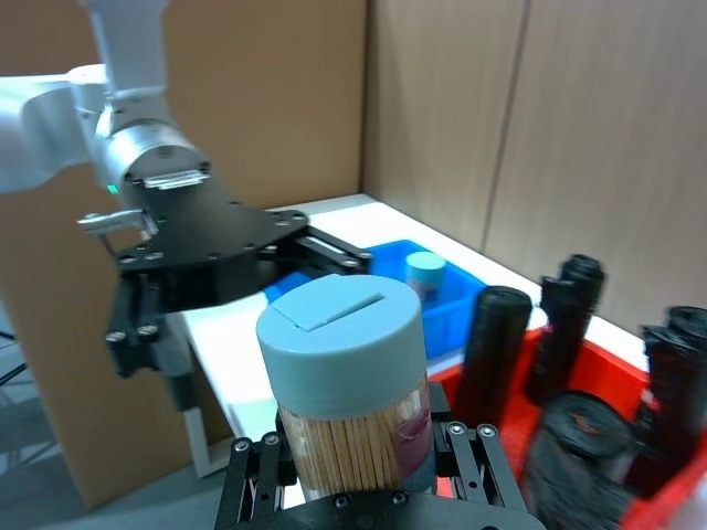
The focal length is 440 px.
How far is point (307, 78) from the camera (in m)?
0.84
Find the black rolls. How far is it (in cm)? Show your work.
Pixel: (495, 346)
Edge pixels: (466, 351), (515, 363)
Size in pixels = √((515 - 466)² + (363 - 351)²) = 50 px
Actual size ≈ 3.8 cm
Depth = focal length × actual size / size in pixels = 440 × 3.8 / 50 = 33.4 cm
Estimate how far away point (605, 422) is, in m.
0.22
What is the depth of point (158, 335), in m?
0.15
